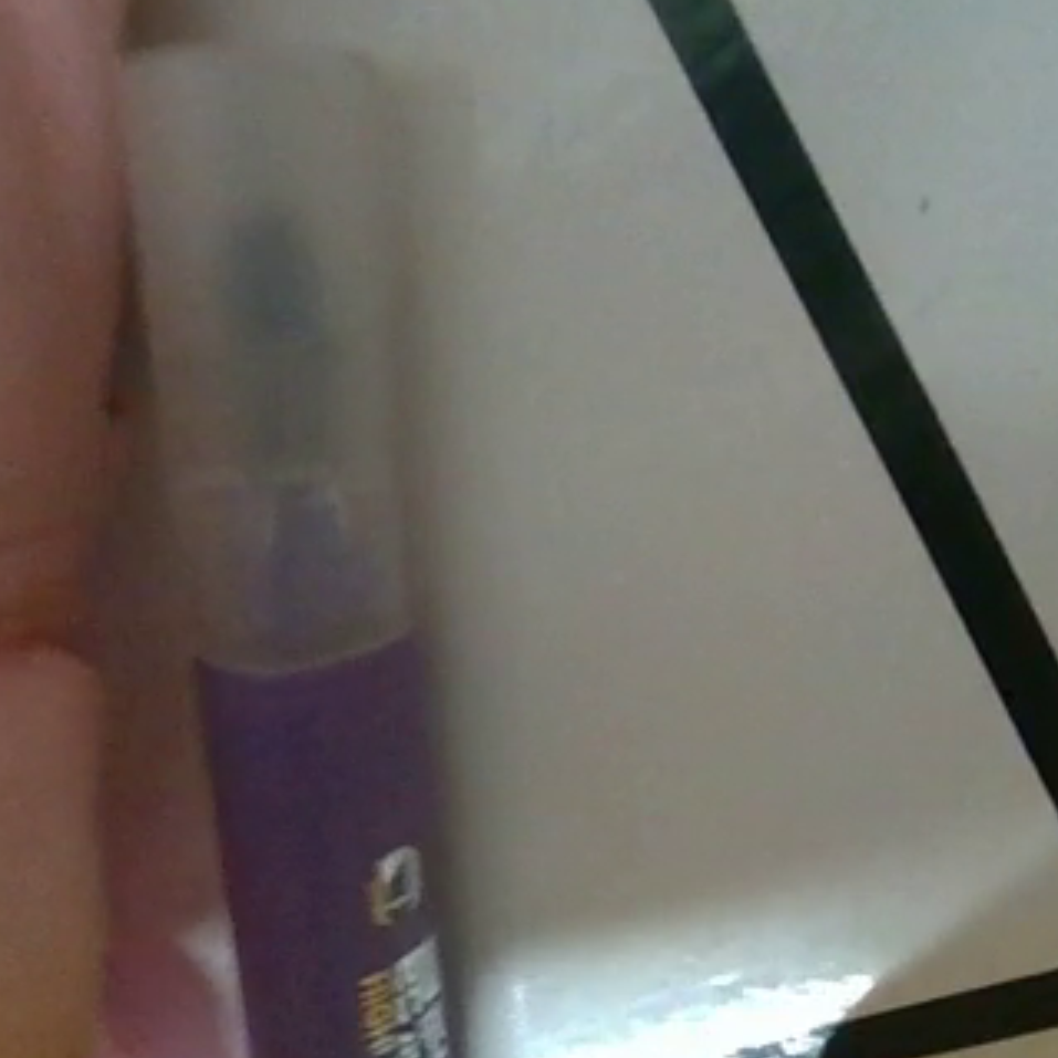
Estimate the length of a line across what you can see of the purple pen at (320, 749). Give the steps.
Actual span ~ 1.4 cm
Edge pixels: (210, 758), (425, 742)
Apparent span = sqrt((425 - 210)**2 + (758 - 742)**2) = 216 px
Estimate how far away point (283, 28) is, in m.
0.081
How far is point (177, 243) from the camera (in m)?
0.078
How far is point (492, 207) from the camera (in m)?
0.080
